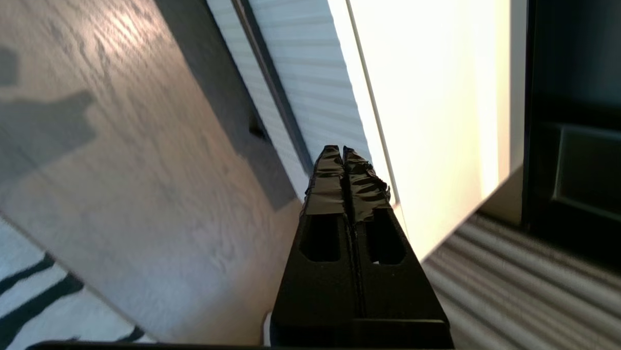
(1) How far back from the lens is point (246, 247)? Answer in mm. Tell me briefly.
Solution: From the lens, point (246, 247) is about 820 mm away.
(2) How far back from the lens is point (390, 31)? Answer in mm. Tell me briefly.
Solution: From the lens, point (390, 31) is about 323 mm away.
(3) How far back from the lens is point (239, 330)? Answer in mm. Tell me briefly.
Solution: From the lens, point (239, 330) is about 887 mm away.
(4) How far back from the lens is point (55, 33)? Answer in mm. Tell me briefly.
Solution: From the lens, point (55, 33) is about 507 mm away.
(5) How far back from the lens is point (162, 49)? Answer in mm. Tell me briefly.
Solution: From the lens, point (162, 49) is about 593 mm away.
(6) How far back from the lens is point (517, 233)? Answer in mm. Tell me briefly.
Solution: From the lens, point (517, 233) is about 733 mm away.
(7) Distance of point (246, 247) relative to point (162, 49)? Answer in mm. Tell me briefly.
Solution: The real-world distance between point (162, 49) and point (246, 247) is approximately 477 mm.
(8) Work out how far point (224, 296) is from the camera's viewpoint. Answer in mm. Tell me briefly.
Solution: Looking through the camera, point (224, 296) is about 824 mm away.
